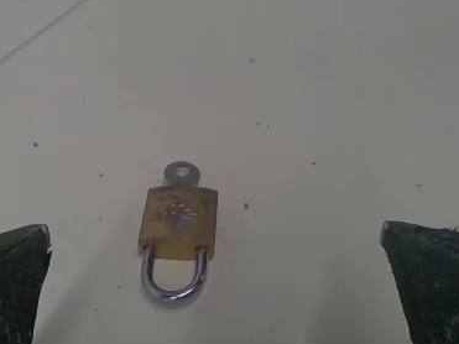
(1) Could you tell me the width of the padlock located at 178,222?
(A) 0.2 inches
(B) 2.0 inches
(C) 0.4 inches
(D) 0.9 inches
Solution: D
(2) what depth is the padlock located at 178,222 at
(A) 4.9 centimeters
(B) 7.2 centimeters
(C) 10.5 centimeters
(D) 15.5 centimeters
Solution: D
